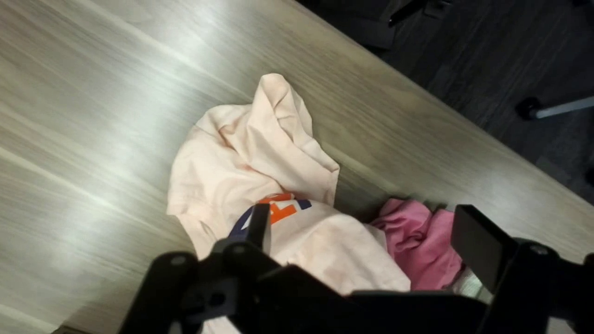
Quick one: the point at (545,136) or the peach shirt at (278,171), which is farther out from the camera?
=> It would be the point at (545,136).
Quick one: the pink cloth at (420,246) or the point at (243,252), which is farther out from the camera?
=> It would be the pink cloth at (420,246).
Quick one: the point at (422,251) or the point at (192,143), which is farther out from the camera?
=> It would be the point at (422,251).
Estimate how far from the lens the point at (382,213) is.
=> It's roughly 39.4 cm from the lens.
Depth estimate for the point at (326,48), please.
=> Roughly 36.1 cm from the viewpoint.
